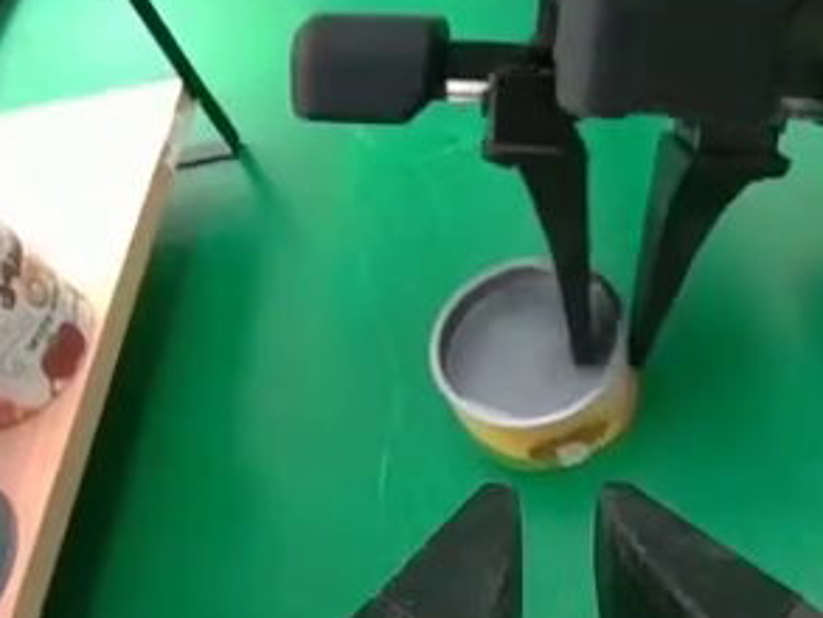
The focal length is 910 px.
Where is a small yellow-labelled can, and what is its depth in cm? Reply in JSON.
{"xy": [543, 408], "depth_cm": 29.0}
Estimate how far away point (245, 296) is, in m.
0.377
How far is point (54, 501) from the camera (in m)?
0.291
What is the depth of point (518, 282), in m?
0.307
